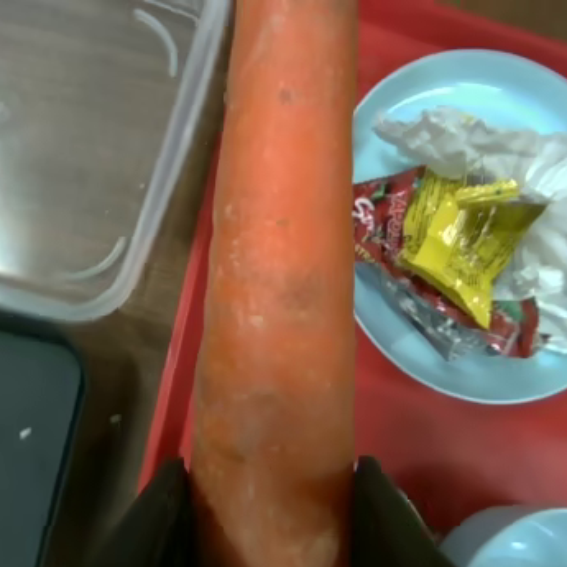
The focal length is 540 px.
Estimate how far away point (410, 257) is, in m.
0.24
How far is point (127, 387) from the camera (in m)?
0.26
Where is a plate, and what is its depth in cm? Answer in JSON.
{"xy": [490, 82], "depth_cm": 28.9}
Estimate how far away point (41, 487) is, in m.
0.24
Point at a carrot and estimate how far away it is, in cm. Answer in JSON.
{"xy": [273, 370], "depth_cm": 8.4}
